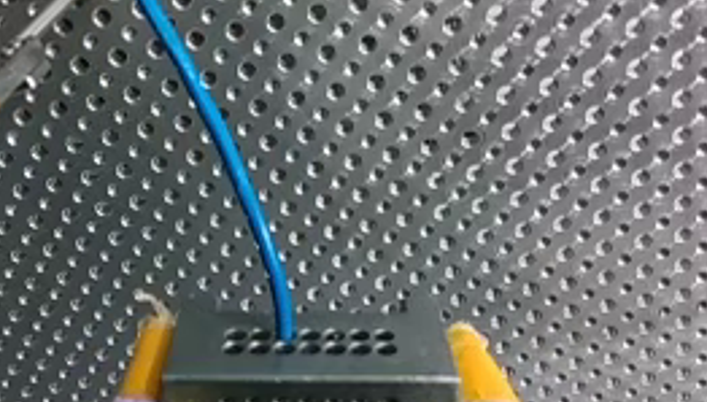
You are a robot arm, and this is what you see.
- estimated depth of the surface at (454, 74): 398 mm.
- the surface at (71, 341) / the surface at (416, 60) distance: 271 mm.
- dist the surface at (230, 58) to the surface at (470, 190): 142 mm.
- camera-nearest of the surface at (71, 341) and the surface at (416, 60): The surface at (416, 60).
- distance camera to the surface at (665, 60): 394 mm.
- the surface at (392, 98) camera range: 404 mm.
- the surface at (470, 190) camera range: 431 mm.
